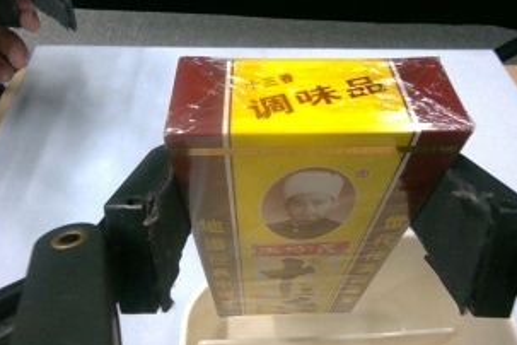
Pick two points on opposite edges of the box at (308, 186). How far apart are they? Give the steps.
Physical span: about 5.2 cm
Opposite edges: (179, 185), (433, 187)
Span in pixels = sqrt((433 - 179)^2 + (187 - 185)^2) = 254 px
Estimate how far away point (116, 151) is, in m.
0.306
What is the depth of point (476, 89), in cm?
37.0
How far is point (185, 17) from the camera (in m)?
1.399
